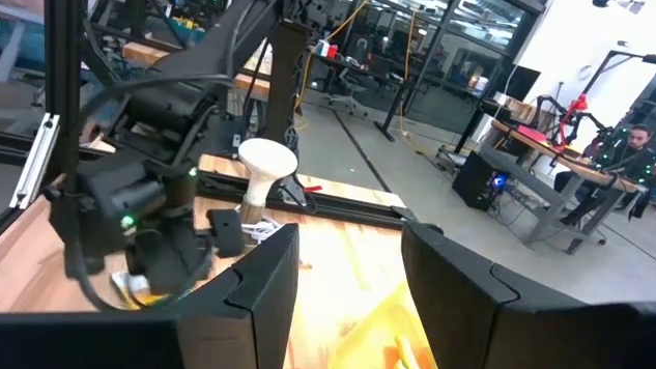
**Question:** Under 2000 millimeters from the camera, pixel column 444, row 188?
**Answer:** no

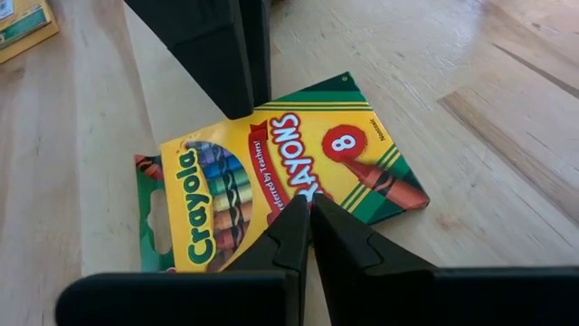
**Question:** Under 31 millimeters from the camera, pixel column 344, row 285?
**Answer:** no

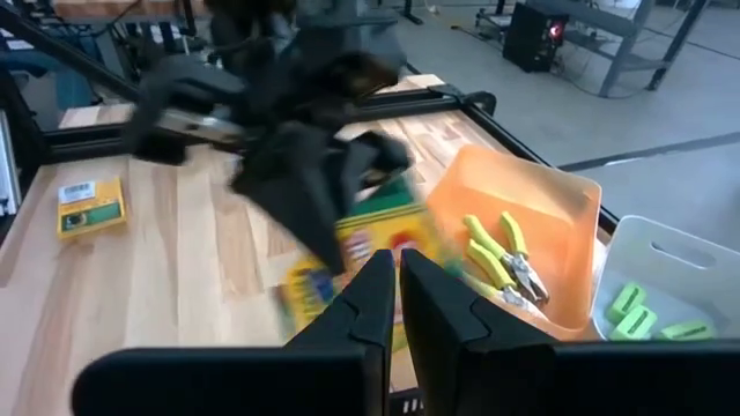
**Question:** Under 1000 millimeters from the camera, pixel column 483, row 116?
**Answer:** yes

